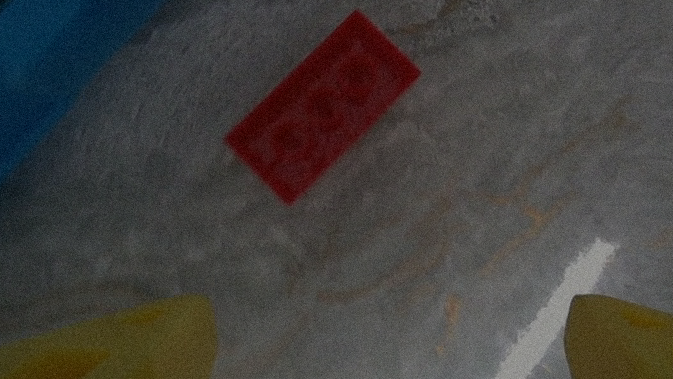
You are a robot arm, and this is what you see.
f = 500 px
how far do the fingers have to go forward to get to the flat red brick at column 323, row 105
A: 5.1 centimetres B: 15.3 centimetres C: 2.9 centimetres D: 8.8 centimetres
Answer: D
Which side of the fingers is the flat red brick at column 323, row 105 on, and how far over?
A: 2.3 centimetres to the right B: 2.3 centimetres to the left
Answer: B
